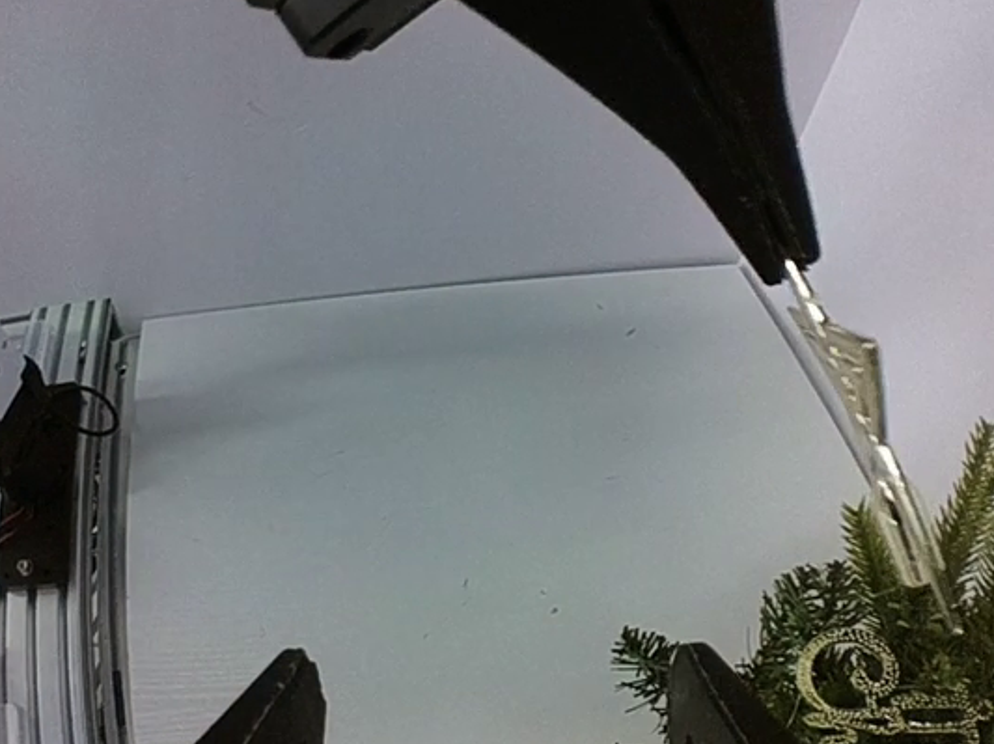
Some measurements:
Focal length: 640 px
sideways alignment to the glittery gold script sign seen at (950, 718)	5.2 in right
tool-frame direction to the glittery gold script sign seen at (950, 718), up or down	down
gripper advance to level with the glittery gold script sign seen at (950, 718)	0.4 in
